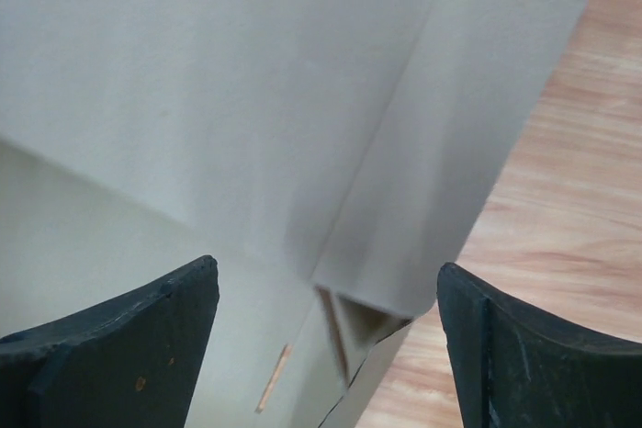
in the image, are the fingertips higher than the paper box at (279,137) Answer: No.
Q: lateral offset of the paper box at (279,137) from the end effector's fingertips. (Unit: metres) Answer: Left by 0.023 metres.
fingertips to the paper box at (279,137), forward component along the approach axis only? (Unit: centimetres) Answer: 6.3 centimetres.
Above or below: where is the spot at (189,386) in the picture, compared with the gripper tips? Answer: Below.
